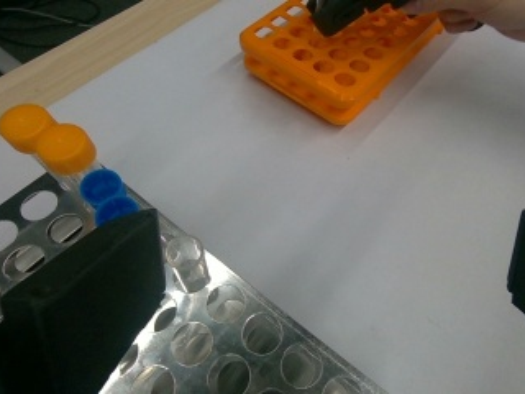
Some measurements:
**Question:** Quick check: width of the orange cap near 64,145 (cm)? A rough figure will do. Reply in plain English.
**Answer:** I'd estimate 2 centimetres.

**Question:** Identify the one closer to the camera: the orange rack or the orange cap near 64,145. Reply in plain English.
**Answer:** The closer one is the orange cap.

